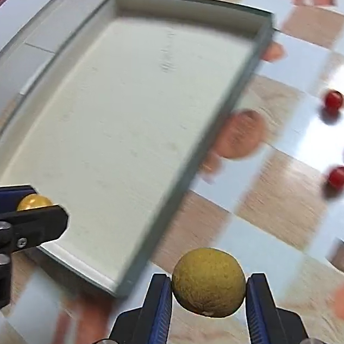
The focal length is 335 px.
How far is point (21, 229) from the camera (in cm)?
14.0
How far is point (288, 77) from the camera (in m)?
0.302
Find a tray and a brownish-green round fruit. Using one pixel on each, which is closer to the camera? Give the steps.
Tray: pixel (128, 123), depth: about 31.1 cm
Brownish-green round fruit: pixel (209, 289), depth: about 11.6 cm
Comparison: 11.6 < 31.1
Closer: brownish-green round fruit
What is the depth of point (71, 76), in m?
0.355
